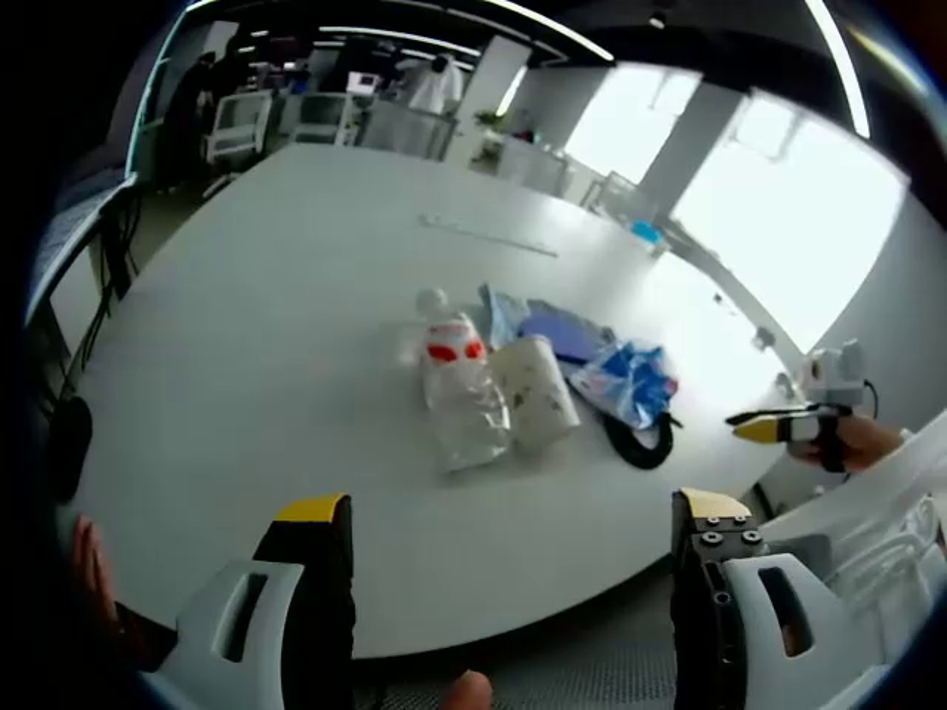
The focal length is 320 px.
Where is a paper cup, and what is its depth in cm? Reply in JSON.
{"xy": [524, 366], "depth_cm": 25.0}
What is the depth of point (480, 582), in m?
0.176
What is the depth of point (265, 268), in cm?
28.5
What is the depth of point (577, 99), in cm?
339.3
